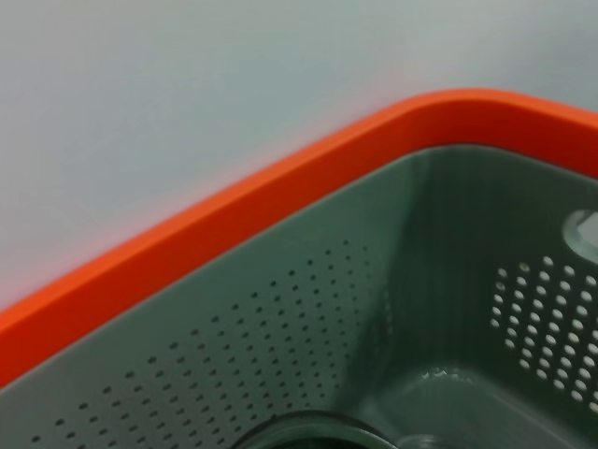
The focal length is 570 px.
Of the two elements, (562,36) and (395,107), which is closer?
(395,107)

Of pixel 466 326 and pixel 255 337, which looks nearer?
pixel 255 337

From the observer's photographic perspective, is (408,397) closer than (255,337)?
No

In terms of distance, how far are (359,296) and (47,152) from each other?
0.171 metres

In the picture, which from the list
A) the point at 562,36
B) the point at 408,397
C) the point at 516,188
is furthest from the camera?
the point at 408,397

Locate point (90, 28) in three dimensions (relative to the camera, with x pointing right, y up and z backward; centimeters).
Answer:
(-5.6, 5.6, -16.0)

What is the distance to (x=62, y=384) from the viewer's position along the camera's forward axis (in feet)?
0.693

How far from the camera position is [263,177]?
224 millimetres

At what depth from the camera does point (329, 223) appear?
252 millimetres

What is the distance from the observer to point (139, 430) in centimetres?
24.8

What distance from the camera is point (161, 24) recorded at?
17.2 centimetres

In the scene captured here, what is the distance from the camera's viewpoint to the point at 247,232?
0.228 metres

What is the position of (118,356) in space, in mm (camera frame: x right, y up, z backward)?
(-67, -49, -221)

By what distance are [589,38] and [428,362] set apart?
0.206 metres

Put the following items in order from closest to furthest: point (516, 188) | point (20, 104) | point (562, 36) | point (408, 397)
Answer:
point (20, 104), point (516, 188), point (562, 36), point (408, 397)

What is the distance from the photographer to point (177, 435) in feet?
0.870

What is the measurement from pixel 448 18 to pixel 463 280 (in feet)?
0.432

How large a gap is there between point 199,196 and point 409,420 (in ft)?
0.675

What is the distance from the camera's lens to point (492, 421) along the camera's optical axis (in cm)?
33.3

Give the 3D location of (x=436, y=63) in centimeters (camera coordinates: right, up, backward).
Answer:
(6.4, 7.3, -25.3)

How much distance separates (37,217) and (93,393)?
7.9cm

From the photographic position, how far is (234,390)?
0.274 metres

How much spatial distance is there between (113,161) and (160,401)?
4.49 inches
